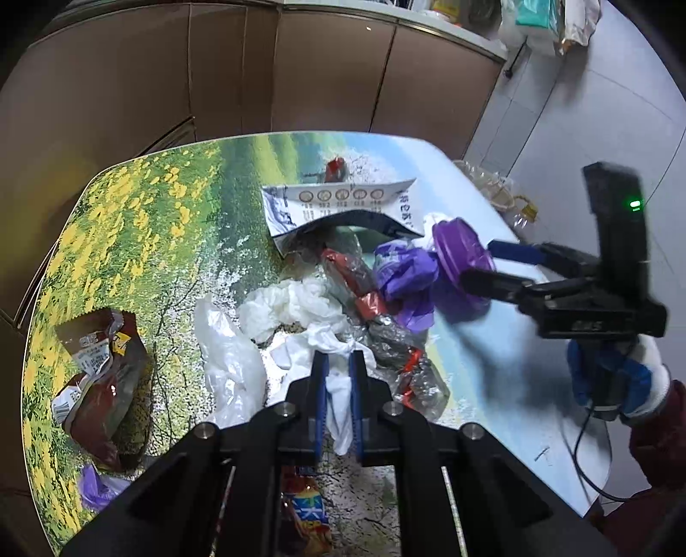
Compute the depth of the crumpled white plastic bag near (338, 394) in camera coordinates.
10.6 cm
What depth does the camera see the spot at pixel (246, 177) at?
26.2 cm
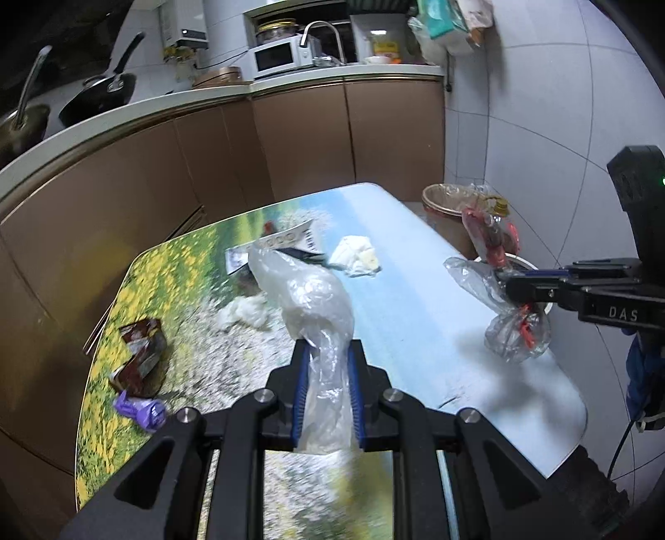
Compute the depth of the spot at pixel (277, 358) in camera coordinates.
24.3 cm
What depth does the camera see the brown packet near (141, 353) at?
21.2 cm
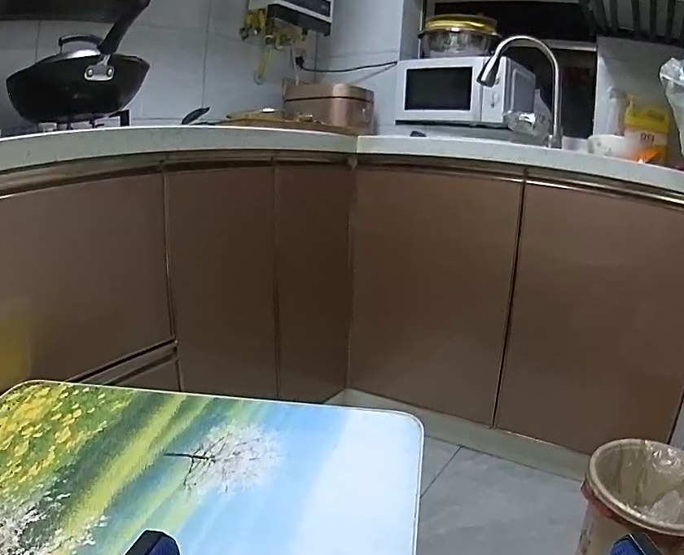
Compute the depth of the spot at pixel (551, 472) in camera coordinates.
113.6 cm
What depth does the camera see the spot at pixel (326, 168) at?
121.0 cm
